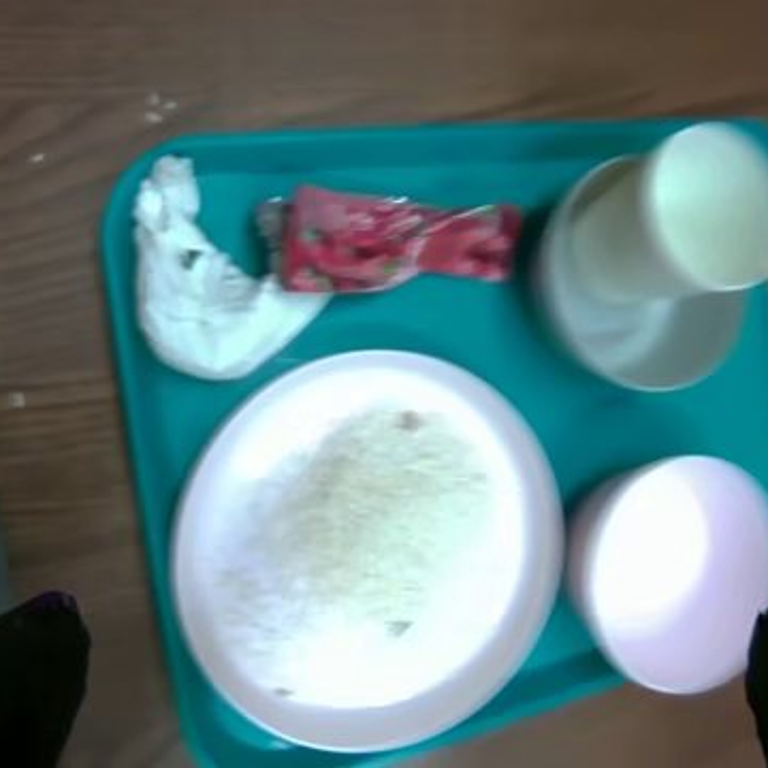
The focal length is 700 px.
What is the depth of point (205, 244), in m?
0.299
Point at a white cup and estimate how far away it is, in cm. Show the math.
Position in the image: (681, 233)
Edge pixels: (668, 139), (689, 296)
Apparent span = sqrt((689 - 668)^2 + (296 - 139)^2) = 158 px
Physical span: about 7.0 cm
Depth = focal length * physical span / apparent span = 700 * 7.0 / 158 = 31.0 cm
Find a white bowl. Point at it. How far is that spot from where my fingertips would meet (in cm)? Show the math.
Where the fingertips would meet: at (413, 631), depth: about 9.5 cm
White bowl: at (677, 540), depth: about 39.1 cm
Ahead = object depth - fingertip depth = 39.1 - 9.5 = 29.6 cm
Right of the fingertips: about 14.6 cm
Down from the fingertips: about 5.4 cm
Straight-line distance = sqrt(ahead^2 + right^2 + down^2) = sqrt(29.6^2 + 14.6^2 + 5.4^2) = 33.4 cm
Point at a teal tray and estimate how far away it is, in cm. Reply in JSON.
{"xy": [611, 427], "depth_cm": 39.4}
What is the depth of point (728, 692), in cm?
41.9
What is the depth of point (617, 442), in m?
0.395
